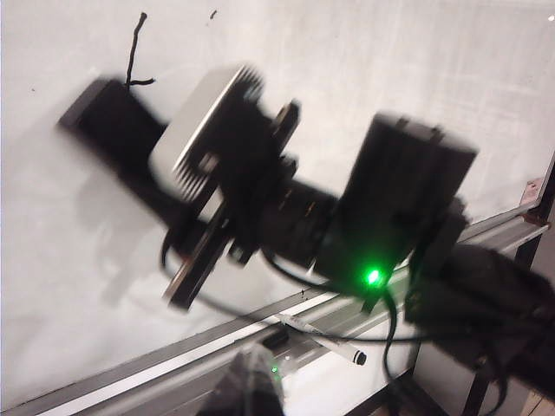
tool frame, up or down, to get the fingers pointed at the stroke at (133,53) up
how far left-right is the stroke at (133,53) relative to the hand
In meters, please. left by 0.107 meters
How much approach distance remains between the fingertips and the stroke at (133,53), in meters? roughly 0.250 meters
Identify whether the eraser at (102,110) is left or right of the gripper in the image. left
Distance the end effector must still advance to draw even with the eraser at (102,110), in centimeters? roughly 21.1 centimeters
